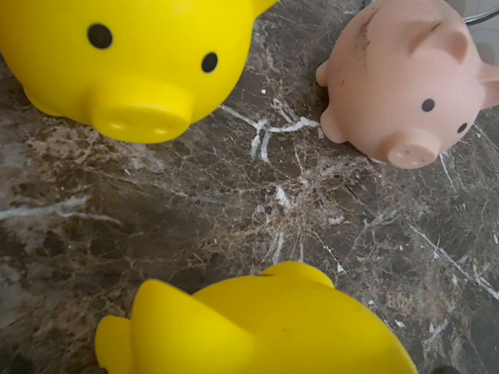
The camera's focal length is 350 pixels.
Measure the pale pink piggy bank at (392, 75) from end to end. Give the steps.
True size ≈ 10.7 cm
Endpoints: (346, 26), (455, 142)
Size in the image = √((455 - 346)² + (142 - 26)²) = 159 px
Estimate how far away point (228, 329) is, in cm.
8.0
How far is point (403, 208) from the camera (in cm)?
29.8
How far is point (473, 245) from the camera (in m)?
0.341
